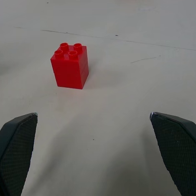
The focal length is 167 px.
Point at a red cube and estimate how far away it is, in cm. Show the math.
Position in the image: (69, 64)
Edge pixels: (69, 45), (69, 88)
Size in the image = 88 - 45 = 43 px
Real size ≈ 4.5 cm
Distance from the camera = focal length · real size / size in the image = 167 · 4.5 / 43 = 17.5 cm
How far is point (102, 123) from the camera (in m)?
0.141
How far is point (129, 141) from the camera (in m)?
0.124
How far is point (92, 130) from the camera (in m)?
0.138
